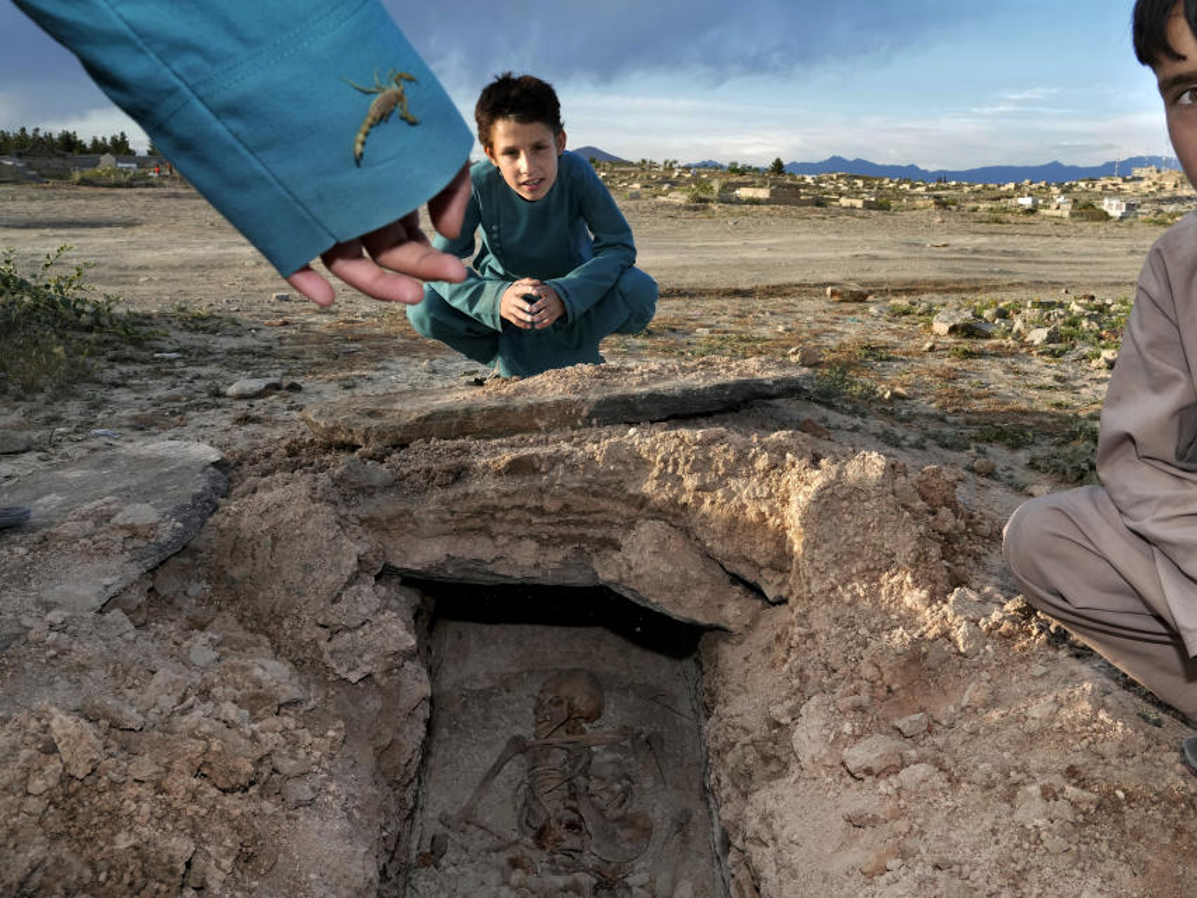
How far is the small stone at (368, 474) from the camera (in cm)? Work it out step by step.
Endpoints: (337, 468), (393, 482)
True span ≈ 19.4 cm
Span in pixels = √((393 - 337)² + (482 - 468)²) = 58 px
Focal length ≈ 910 px
Depth = focal length · true span / span in pixels = 910 · 19.4 / 58 = 304.4 cm
